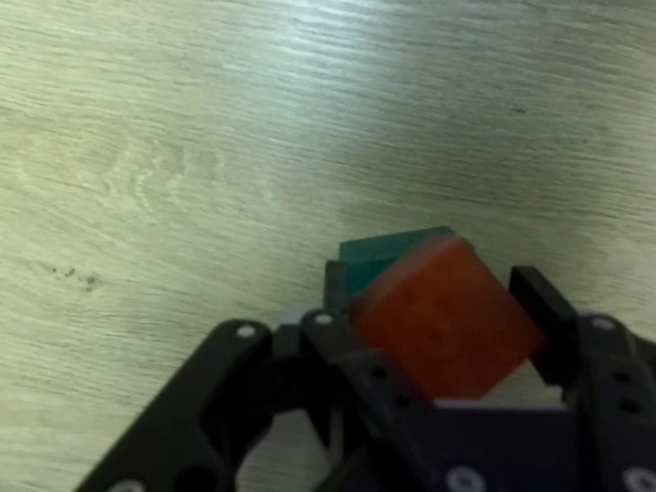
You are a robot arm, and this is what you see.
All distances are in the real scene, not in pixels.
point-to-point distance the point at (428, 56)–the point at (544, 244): 9.8 cm
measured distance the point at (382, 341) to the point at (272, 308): 10.2 cm
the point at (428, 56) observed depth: 21.6 cm
